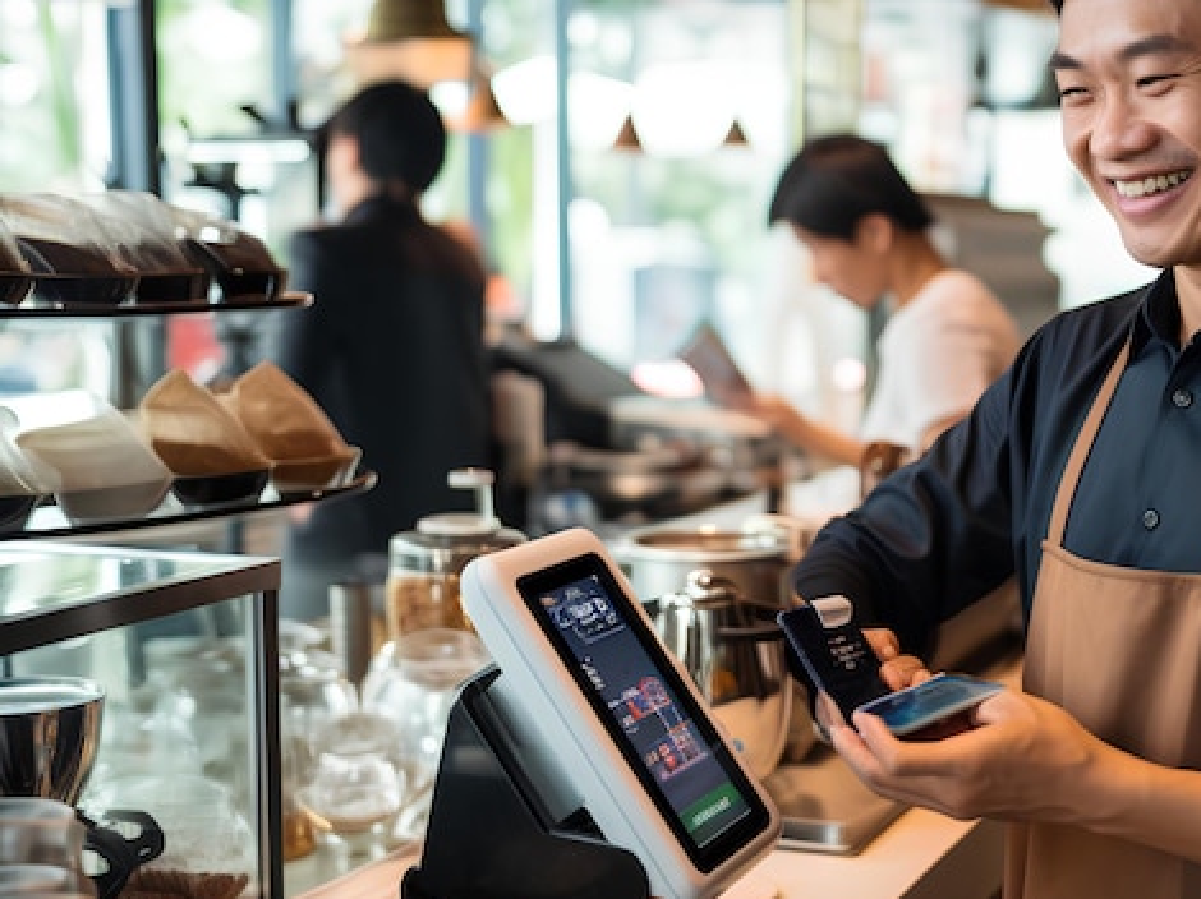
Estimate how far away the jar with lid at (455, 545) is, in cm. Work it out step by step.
Opposite edges: (490, 471), (389, 639)
Actual span ~ 22.4 cm
Span in the image = sqrt((490 - 389)**2 + (639 - 471)**2) = 196 px
Focal length ~ 1880 px
Distance = focal length * actual span / span in the image = 1880 * 22.4 / 196 = 214.9 cm
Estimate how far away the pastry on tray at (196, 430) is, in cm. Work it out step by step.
Opposite edges: (163, 376), (253, 500)
Actual span ~ 13.4 cm
Span in the image = sqrt((253 - 163)**2 + (500 - 376)**2) = 153 px
Distance = focal length * actual span / span in the image = 1880 * 13.4 / 153 = 164.7 cm
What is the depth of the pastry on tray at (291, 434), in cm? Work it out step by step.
Opposite edges: (240, 376), (333, 485)
Actual span ~ 13.5 cm
Span in the image = sqrt((333 - 240)**2 + (485 - 376)**2) = 143 px
Distance = focal length * actual span / span in the image = 1880 * 13.5 / 143 = 177.5 cm
